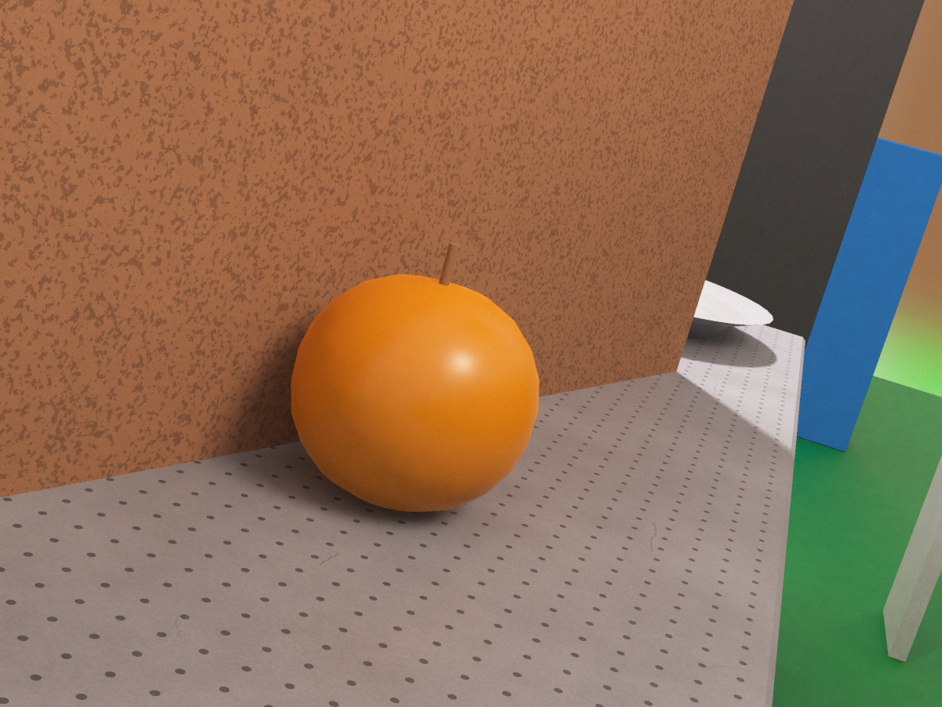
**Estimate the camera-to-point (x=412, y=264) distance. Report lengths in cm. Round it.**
The camera is 35 centimetres from point (x=412, y=264).

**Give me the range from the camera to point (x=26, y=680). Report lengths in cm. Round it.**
I'd estimate 20 centimetres.

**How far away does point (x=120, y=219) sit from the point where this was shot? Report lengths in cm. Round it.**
Around 26 centimetres.

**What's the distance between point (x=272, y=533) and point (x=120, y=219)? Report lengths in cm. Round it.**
That's roughly 8 centimetres.

